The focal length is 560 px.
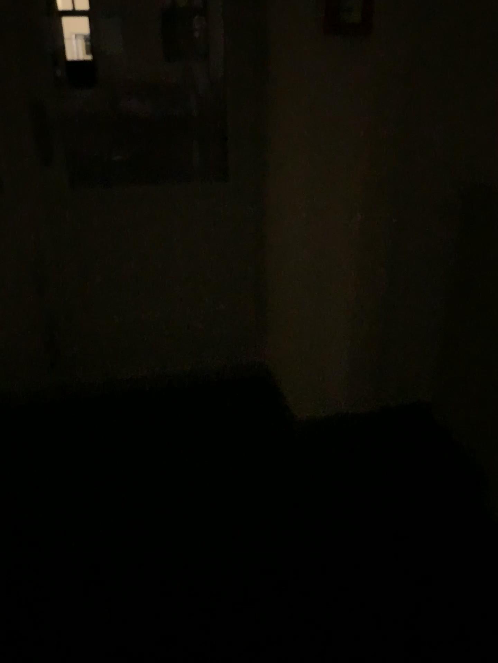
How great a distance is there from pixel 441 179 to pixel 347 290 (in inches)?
19.6

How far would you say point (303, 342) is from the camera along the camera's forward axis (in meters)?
2.17

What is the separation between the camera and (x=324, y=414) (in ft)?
7.52

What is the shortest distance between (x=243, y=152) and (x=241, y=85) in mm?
252

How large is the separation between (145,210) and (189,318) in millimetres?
525

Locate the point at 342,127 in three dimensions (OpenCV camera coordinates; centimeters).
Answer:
(30, -63, 179)

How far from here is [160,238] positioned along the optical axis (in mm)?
2305

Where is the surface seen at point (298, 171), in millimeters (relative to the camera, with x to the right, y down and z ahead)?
(172, -526, 1918)

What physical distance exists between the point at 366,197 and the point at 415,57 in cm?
44

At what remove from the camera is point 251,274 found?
2480 millimetres

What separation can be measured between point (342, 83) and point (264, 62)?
0.48m

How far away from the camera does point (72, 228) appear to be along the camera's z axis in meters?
2.19

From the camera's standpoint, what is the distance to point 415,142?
1.87m

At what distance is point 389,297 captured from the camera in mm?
2121

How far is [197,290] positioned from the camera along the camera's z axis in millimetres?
2443

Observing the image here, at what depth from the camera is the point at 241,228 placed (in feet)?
7.79

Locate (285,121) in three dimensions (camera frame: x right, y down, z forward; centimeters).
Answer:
(13, -68, 188)
